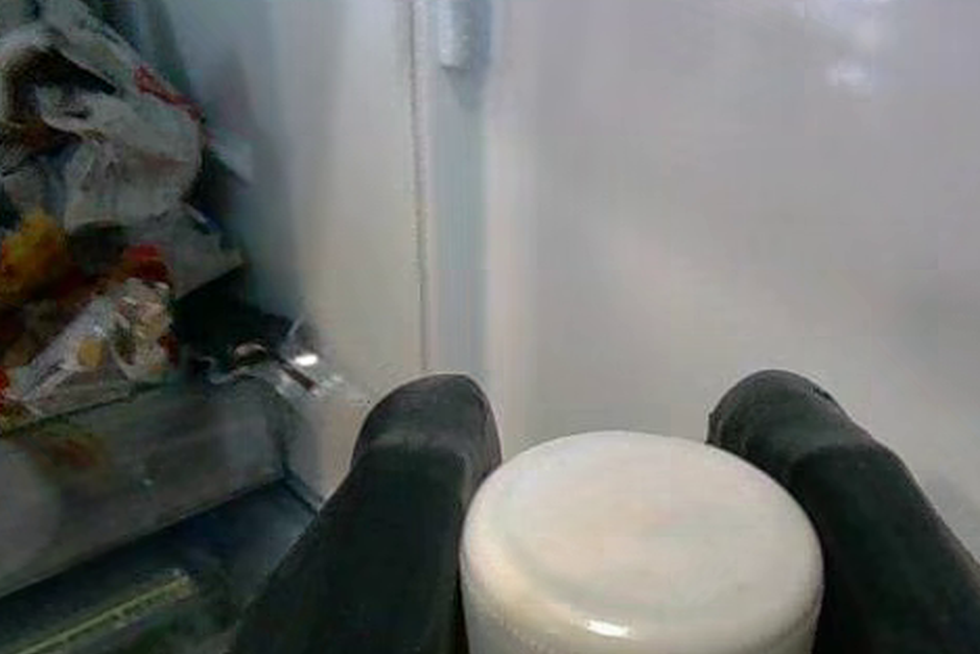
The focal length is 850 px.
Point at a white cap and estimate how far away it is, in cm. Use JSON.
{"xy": [642, 573], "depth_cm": 6.2}
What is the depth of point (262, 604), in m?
0.06
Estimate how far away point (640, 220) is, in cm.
26.4
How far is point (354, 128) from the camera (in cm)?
39.7
